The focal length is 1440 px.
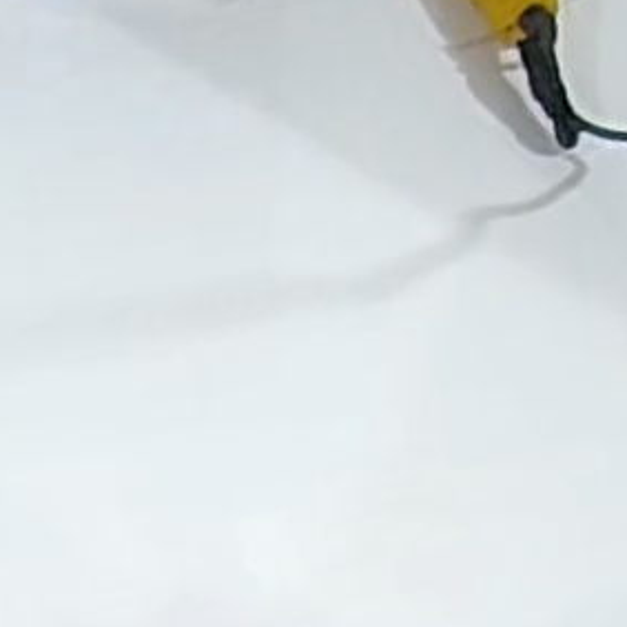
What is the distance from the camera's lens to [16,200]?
34.55 inches

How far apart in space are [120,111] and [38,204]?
0.105m

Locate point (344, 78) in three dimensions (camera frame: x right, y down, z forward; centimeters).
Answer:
(2.0, -15.3, 97.8)

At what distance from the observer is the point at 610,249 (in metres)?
0.903

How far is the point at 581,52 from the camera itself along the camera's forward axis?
1029mm

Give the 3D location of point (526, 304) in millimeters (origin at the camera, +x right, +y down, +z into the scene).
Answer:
(123, -4, 856)

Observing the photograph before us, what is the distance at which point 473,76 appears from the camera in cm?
100.1

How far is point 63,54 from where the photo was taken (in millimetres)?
979

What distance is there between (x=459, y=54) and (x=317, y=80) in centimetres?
11.0

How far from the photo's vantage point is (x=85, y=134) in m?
0.931

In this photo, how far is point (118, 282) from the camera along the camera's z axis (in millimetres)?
838

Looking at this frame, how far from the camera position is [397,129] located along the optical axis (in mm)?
939

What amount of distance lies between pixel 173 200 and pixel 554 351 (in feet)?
0.804

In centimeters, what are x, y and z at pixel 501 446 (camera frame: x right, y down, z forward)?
(10.3, 7.3, 79.9)

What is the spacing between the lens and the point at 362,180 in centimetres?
90.2
